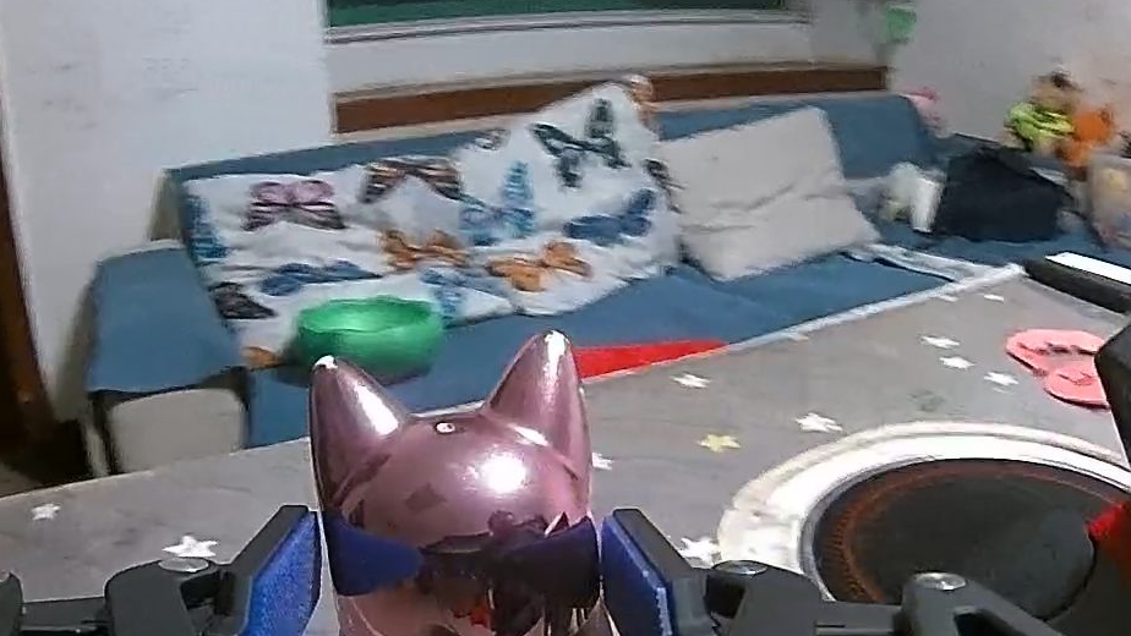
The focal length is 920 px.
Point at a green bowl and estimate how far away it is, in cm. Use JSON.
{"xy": [367, 333], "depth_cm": 169.7}
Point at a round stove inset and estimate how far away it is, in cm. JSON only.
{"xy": [934, 522], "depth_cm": 45.0}
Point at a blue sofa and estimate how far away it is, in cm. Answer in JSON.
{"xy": [693, 285], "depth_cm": 225.0}
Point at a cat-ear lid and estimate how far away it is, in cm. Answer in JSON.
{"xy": [463, 547], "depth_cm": 12.9}
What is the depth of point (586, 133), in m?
2.391
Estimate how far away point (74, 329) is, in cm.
228.6
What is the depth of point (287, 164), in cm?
226.7
